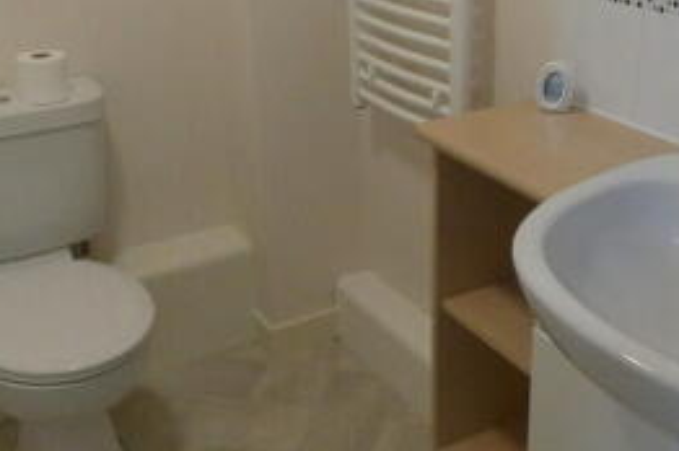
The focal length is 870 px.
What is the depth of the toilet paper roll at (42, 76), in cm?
199.6
